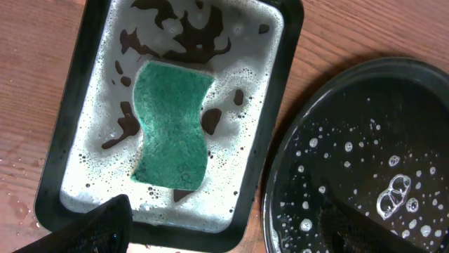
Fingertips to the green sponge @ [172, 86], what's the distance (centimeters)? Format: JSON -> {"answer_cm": 14.6}
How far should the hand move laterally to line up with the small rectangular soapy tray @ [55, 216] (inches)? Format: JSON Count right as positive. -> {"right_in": -5.9}
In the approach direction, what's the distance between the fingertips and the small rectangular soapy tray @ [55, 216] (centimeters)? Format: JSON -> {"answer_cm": 7.2}
